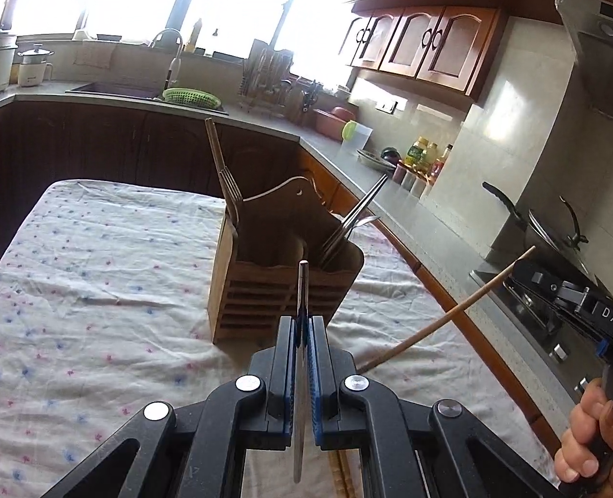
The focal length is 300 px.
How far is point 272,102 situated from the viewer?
152.4 cm

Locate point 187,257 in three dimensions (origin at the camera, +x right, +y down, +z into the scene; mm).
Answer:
(-176, 13, 416)

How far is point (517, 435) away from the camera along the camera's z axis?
1.032ft

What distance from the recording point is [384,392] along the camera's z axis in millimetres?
67

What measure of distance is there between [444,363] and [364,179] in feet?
2.513

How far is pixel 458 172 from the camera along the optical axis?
3.042 ft

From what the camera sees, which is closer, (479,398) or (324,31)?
(479,398)

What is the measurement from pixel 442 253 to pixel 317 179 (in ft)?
2.032

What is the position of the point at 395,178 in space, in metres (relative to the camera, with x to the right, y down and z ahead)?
(0.386, -0.304, 1.222)

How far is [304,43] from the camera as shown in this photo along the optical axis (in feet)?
5.485

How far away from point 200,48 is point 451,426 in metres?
1.926

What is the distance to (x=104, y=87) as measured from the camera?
3.739ft

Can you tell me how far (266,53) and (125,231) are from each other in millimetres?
1373

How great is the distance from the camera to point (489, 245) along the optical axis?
0.802 meters

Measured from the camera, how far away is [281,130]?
1291 mm

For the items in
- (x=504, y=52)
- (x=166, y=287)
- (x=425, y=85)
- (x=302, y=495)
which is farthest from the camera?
(x=425, y=85)

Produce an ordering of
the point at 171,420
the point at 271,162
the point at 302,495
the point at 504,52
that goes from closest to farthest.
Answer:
1. the point at 171,420
2. the point at 302,495
3. the point at 504,52
4. the point at 271,162

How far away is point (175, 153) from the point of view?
117.0 cm

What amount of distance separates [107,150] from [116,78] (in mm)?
604

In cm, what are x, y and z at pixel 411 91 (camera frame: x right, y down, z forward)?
(57.3, -85.4, 138.9)

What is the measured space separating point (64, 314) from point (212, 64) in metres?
1.648

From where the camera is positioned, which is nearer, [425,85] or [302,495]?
[302,495]

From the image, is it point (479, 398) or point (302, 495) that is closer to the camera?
point (302, 495)
